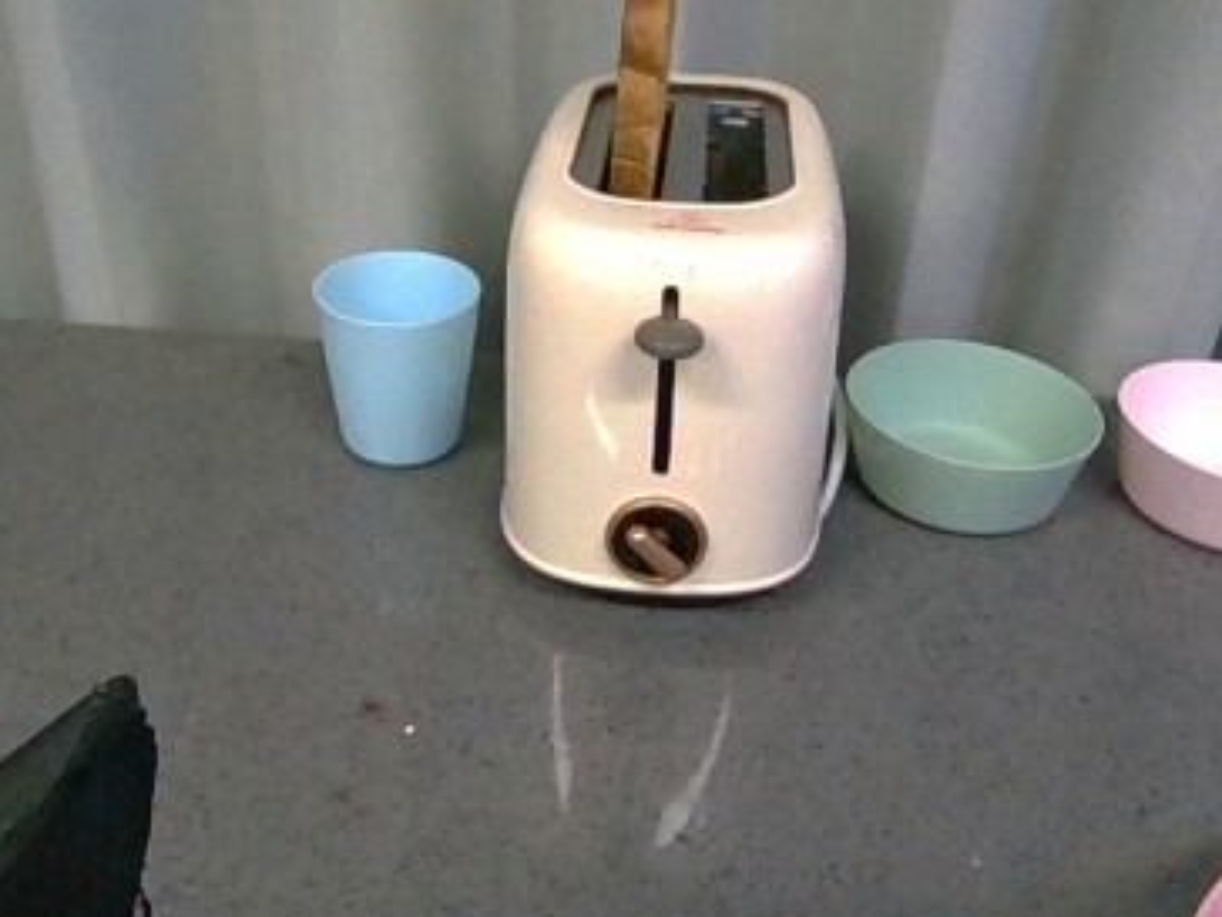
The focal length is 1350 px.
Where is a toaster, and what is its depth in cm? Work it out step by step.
Position in the image: (673, 317)
Edge pixels: (505, 333), (837, 340)
Apparent span = sqrt((837 - 505)^2 + (340 - 333)^2) = 332 px
Actual span ≈ 12.3 cm
Depth = focal length * actual span / apparent span = 1350 * 12.3 / 332 = 50.0 cm
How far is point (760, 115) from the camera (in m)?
0.625
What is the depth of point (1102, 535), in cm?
61.4
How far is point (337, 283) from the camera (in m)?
0.635
